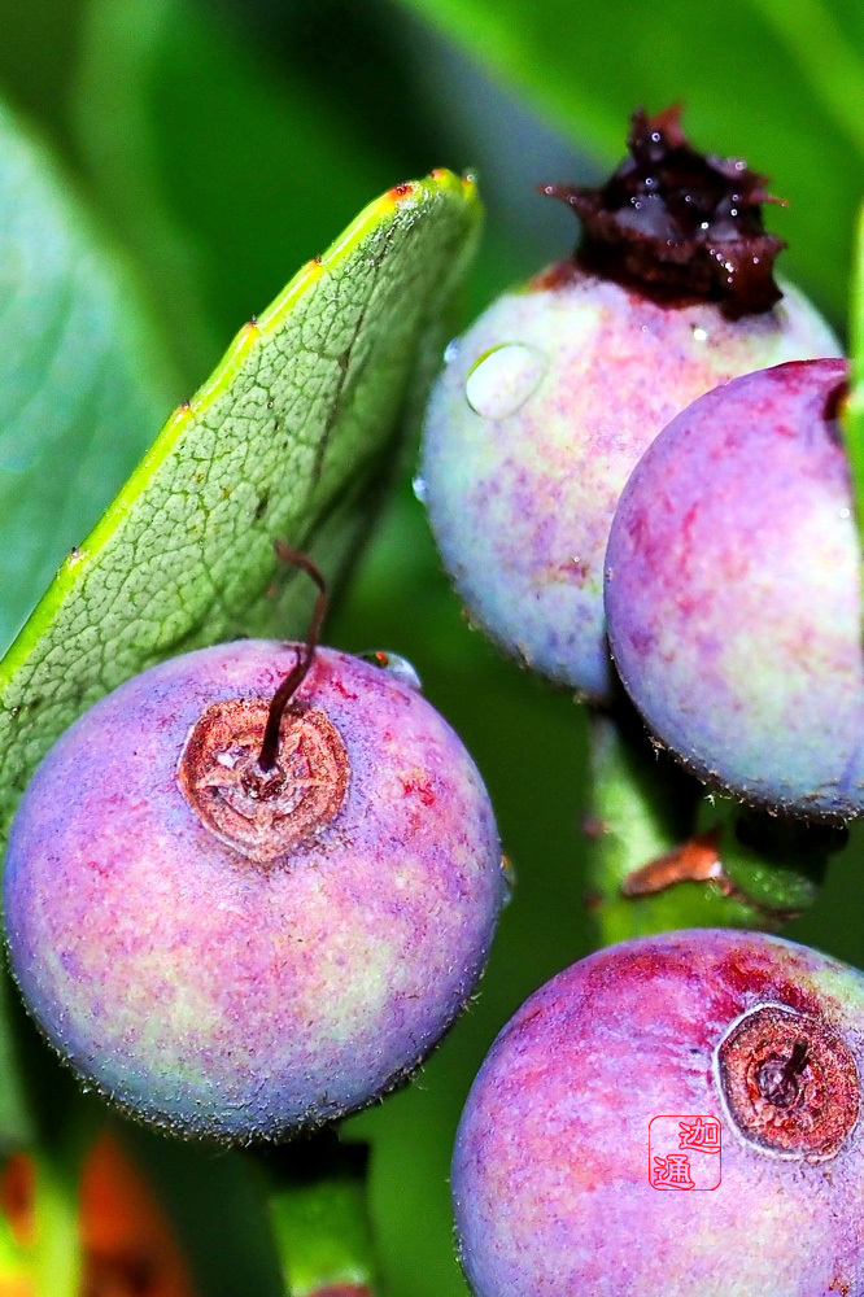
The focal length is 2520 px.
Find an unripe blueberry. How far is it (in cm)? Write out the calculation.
Location: (597, 391)
Endpoints: (478, 619), (721, 162)
Apparent size = sqrt((721 - 478)^2 + (619 - 162)^2) = 518 px
True size ≈ 1.2 cm
Depth = focal length * true size / apparent size = 2520 * 1.2 / 518 = 5.8 cm
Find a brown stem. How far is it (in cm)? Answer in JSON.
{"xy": [302, 658], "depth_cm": 5.3}
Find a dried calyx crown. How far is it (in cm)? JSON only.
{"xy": [679, 222], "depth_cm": 5.7}
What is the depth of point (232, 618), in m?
0.06
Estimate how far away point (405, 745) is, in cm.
5.2
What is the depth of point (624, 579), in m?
0.05
